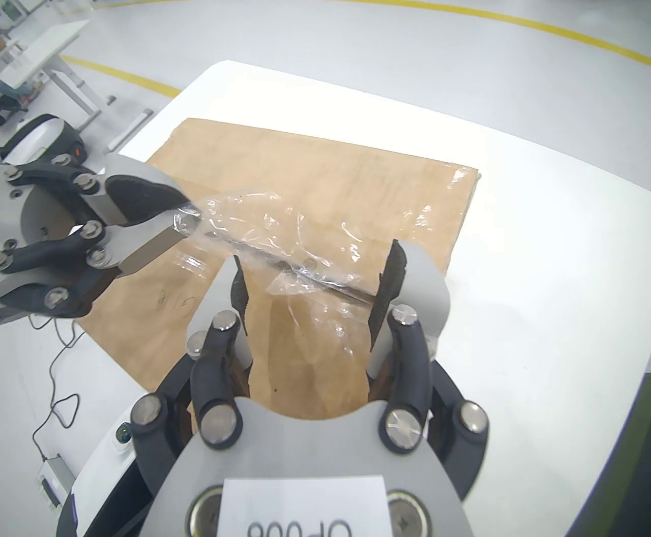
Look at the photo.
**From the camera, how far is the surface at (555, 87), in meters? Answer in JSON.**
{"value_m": 1.068}

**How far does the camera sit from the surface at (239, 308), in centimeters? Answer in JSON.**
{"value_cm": 10.3}

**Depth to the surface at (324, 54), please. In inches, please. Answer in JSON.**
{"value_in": 60.1}

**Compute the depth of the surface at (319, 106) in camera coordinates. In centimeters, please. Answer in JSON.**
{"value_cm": 47.1}

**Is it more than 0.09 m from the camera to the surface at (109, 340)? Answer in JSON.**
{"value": true}

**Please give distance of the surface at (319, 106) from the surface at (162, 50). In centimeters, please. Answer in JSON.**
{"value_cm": 271.4}

